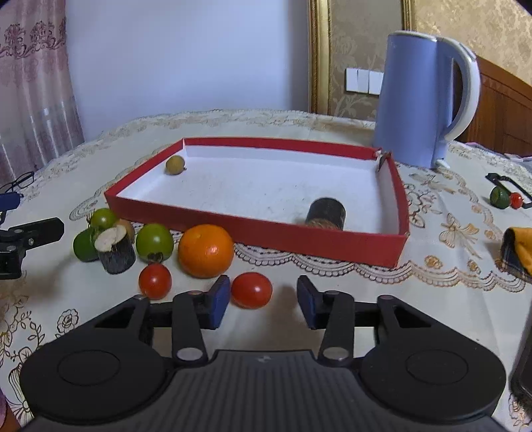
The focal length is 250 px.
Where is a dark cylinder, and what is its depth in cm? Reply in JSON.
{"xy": [326, 212], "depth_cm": 19.5}
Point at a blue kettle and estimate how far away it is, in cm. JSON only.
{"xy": [422, 100], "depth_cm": 29.3}
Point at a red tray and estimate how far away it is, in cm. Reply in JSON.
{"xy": [252, 229], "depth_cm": 20.0}
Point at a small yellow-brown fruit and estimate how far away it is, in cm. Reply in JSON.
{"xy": [174, 164], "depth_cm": 32.3}
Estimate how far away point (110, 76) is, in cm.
88.2
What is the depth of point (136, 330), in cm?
6.3
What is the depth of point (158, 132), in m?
0.565
